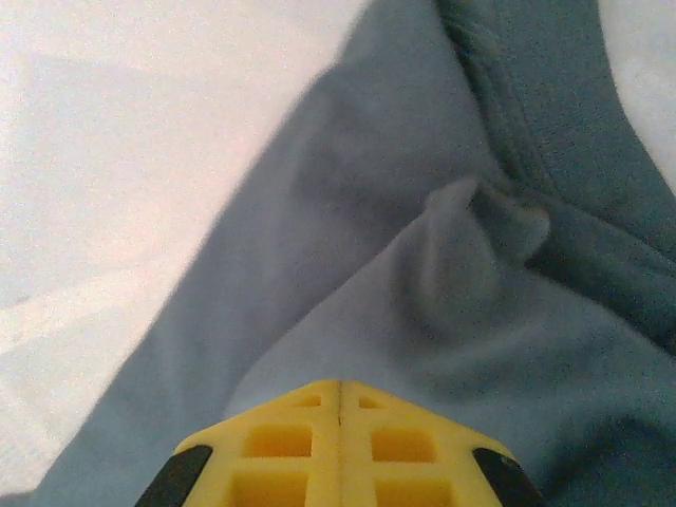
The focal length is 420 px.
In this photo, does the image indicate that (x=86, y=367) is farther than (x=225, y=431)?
Yes

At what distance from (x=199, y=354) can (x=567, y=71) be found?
0.207 meters

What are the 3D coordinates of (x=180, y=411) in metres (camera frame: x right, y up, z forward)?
(-0.092, -0.093, 0.244)

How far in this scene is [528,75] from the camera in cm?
12.8

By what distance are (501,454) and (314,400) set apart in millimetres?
35

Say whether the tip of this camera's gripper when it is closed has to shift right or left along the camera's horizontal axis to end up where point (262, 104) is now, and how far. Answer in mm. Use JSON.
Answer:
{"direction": "left", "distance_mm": 32}

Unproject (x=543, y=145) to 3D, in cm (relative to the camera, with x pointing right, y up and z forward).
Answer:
(6.5, 3.4, 13.0)

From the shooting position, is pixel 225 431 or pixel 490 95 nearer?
pixel 225 431

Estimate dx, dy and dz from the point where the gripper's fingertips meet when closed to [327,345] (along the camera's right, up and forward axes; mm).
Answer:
(-4, -2, 65)

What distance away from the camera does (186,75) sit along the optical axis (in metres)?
0.183

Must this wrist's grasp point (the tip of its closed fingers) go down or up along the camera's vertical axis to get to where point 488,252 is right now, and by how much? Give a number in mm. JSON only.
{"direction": "up", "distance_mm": 34}

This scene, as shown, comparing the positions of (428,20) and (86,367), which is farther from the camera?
(86,367)

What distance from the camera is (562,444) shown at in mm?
130

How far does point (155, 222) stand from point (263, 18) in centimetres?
11.3

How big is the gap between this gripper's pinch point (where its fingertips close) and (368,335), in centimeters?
5.7

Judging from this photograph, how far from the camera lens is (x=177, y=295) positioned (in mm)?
220

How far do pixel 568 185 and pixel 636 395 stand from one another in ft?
0.214

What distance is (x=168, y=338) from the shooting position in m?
0.232

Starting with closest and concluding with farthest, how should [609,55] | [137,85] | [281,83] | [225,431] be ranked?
[225,431], [609,55], [281,83], [137,85]

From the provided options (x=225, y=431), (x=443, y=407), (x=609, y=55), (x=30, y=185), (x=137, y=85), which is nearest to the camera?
(x=225, y=431)

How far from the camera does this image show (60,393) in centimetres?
30.1

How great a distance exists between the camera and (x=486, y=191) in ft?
0.439

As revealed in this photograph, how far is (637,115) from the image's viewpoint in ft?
0.391

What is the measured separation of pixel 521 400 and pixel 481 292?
0.122 ft

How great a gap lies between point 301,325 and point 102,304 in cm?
15.2

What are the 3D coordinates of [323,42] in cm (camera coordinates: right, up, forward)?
(-0.5, 7.8, 15.3)

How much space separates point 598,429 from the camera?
0.126m
